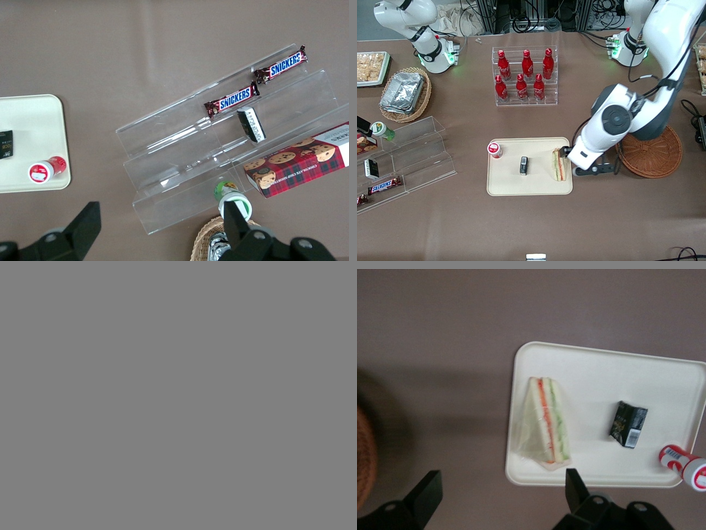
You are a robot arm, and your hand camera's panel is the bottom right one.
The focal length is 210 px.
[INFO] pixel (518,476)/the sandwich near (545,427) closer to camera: The sandwich near (545,427).
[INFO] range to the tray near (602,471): 17.0 inches.
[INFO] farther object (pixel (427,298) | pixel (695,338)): Pixel (695,338).
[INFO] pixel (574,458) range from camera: 16.5 inches.
